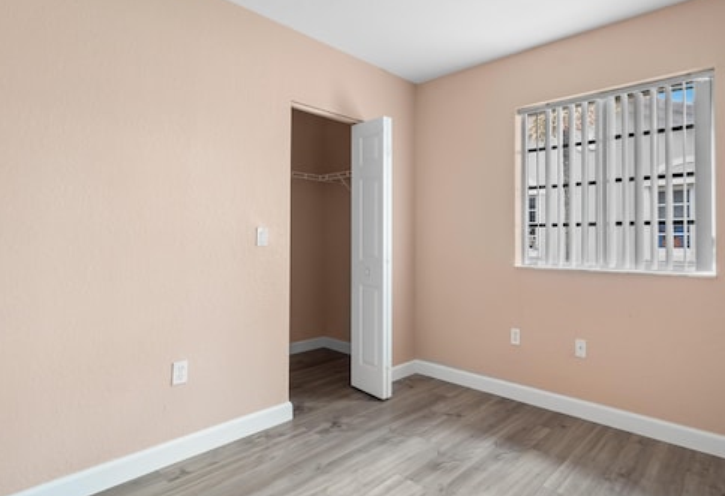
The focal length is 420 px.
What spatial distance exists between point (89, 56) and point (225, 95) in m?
0.69

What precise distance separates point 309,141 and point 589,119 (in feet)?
10.0

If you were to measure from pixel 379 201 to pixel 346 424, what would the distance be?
164 cm

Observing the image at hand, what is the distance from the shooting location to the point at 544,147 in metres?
3.12

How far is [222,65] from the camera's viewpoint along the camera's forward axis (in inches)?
103

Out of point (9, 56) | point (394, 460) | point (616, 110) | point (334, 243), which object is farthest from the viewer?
point (334, 243)

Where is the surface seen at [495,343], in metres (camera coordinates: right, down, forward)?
(1.10, 0.79, 3.32)

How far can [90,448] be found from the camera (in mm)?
2104

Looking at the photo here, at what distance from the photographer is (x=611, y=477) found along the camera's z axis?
6.79ft

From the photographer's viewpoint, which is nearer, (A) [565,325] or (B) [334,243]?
(A) [565,325]

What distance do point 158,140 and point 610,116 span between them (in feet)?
9.33

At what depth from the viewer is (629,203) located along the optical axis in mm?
2646

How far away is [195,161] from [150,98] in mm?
379

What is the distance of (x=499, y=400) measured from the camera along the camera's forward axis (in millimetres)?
3166

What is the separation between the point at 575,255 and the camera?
291cm

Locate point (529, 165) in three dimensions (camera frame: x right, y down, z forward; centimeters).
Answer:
(133, -65, 322)

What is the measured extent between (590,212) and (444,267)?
1308 mm

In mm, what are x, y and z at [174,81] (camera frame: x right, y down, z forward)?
(-1037, -923, 2429)

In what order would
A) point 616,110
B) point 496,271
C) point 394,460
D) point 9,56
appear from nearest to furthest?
point 9,56, point 394,460, point 616,110, point 496,271

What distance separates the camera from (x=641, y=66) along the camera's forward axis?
2592mm

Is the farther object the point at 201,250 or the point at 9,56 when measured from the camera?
the point at 201,250

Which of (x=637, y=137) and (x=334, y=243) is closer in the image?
(x=637, y=137)

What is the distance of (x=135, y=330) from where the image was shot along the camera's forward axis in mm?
2266
